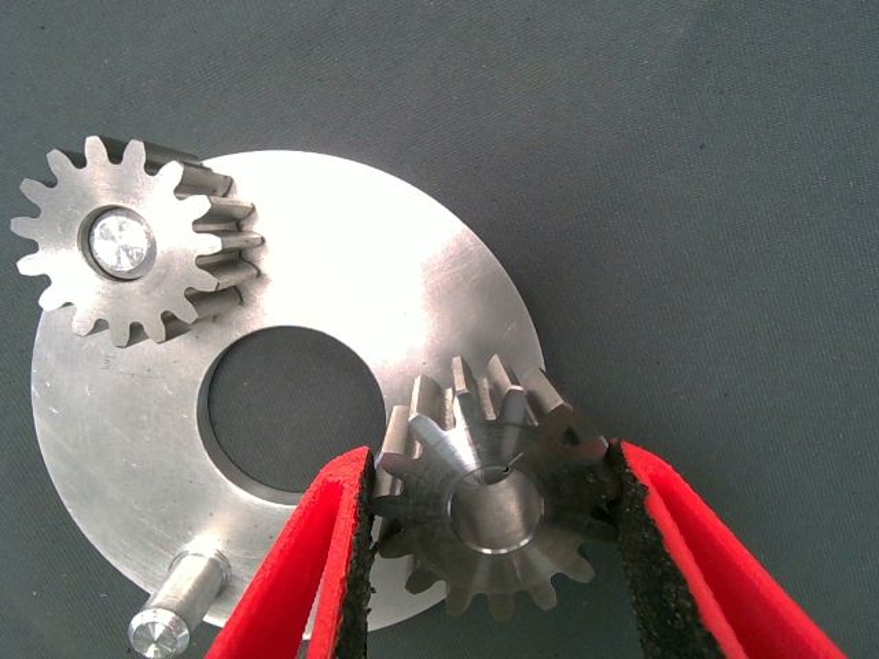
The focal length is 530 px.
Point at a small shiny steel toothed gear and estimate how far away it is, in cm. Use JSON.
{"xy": [496, 486], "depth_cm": 8.8}
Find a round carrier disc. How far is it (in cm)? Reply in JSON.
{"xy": [364, 261], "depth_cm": 13.1}
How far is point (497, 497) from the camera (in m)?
0.09
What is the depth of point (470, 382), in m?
0.10
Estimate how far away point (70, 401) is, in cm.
13.6
